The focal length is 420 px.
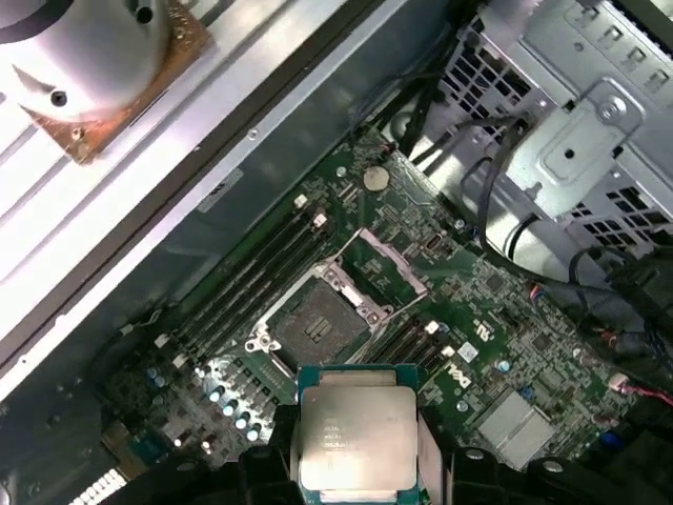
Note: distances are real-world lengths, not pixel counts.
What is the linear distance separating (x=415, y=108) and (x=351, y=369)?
251 millimetres

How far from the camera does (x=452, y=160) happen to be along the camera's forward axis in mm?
342

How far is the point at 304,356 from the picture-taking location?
0.32m

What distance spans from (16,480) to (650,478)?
14.27 inches

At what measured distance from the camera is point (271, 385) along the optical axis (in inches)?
12.66

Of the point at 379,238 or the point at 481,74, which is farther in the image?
the point at 379,238

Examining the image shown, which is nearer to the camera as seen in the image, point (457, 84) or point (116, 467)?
point (116, 467)

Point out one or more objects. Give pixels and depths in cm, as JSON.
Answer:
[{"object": "cpu", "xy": [357, 435], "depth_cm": 15.1}, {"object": "socket", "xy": [315, 320], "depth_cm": 32.2}]

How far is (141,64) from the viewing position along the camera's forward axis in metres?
0.33

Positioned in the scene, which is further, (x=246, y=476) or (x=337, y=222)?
(x=337, y=222)

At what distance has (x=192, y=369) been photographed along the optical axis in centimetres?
31.7

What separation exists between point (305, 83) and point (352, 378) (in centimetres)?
12.4

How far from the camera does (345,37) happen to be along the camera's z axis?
179 mm

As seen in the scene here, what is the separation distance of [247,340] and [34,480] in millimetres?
150

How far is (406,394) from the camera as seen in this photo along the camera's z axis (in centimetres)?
15.1

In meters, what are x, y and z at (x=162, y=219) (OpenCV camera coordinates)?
(-0.073, -0.016, 0.177)

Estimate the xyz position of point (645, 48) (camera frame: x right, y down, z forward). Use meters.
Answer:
(0.184, -0.123, 0.244)

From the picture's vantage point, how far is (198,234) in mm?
242
